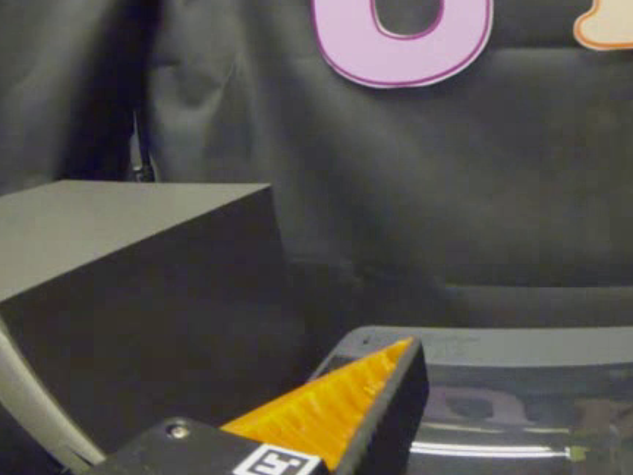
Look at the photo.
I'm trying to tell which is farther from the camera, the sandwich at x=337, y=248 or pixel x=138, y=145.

no sandwich in view

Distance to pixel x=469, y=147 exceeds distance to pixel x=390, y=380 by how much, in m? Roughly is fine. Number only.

0.12

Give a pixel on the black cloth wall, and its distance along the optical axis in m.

x=569, y=194, 0.23 m

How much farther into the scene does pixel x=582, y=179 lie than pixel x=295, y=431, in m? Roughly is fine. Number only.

0.12

